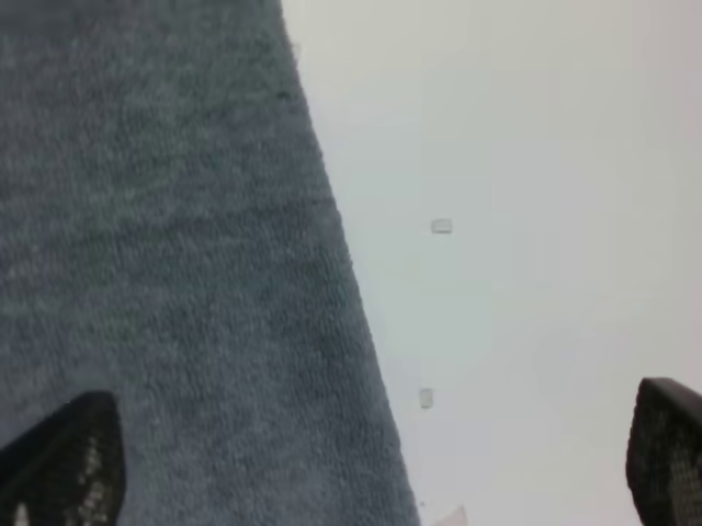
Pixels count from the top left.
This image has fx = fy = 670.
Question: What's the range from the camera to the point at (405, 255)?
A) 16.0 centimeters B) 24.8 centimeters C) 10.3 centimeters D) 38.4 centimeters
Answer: B)

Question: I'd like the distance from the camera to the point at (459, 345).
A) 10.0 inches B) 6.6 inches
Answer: A)

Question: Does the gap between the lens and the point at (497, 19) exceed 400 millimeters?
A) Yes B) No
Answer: B)

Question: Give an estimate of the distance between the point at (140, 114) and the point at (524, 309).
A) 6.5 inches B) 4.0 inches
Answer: A)

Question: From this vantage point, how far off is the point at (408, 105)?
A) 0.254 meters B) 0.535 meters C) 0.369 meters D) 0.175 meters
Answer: A)

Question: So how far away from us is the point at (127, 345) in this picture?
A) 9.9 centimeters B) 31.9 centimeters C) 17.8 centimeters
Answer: C)

